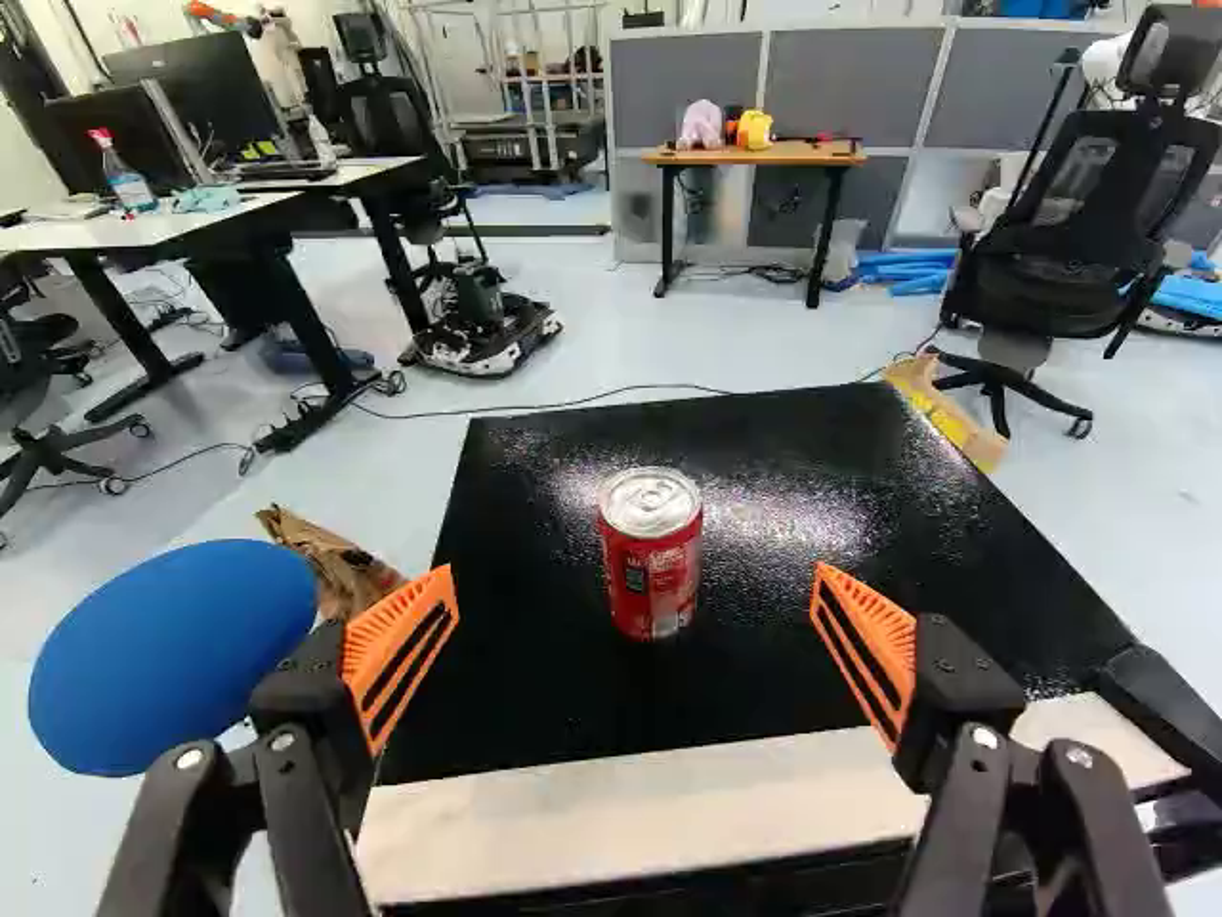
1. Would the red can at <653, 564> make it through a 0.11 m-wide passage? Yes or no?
yes
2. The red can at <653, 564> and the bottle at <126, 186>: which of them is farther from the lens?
The bottle is further.
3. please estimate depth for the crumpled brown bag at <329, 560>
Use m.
The depth is 0.998 m.
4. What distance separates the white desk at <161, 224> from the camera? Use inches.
About 50.7 in from the camera.
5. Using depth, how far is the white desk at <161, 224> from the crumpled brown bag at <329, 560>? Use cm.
I'd say 120.1 cm.
